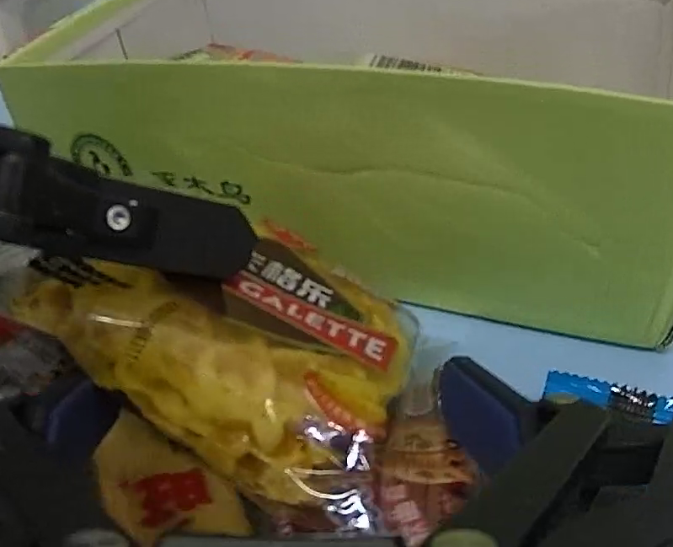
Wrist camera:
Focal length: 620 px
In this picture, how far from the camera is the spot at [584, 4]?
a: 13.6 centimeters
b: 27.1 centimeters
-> b: 27.1 centimeters
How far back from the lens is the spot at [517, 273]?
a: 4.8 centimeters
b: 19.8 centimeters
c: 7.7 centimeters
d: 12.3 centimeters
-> b: 19.8 centimeters
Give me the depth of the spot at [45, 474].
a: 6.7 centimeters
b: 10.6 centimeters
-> a: 6.7 centimeters
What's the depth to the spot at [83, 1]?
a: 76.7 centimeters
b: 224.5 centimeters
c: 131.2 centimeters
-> a: 76.7 centimeters
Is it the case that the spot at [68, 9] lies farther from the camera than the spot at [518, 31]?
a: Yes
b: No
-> a: Yes
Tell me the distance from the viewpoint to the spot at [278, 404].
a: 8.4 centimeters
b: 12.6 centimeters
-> b: 12.6 centimeters
